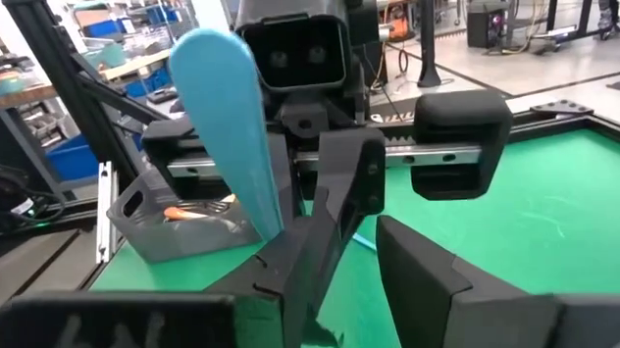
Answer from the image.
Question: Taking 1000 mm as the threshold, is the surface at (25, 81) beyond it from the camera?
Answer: Yes

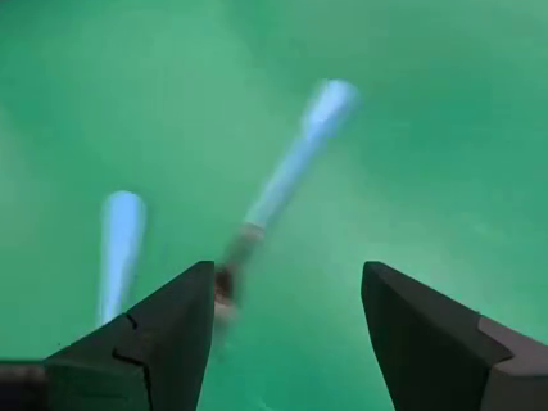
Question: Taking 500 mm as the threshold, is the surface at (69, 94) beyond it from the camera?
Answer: No

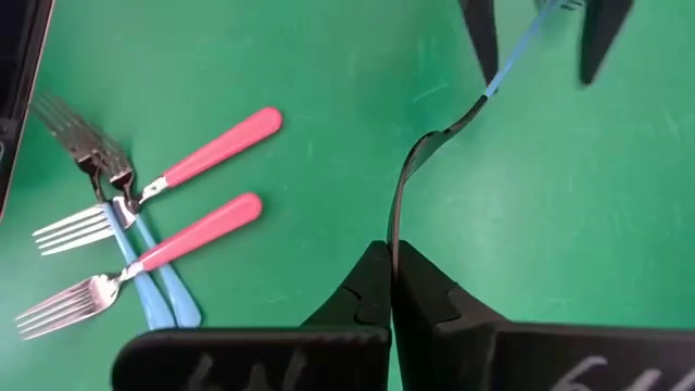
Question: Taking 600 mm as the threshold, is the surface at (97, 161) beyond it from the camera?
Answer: No

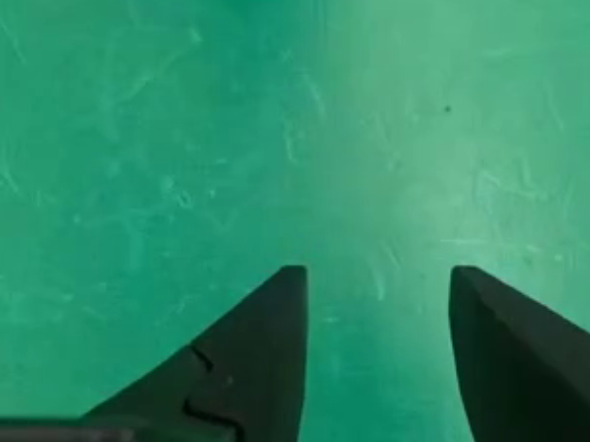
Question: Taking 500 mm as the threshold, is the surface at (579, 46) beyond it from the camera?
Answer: No

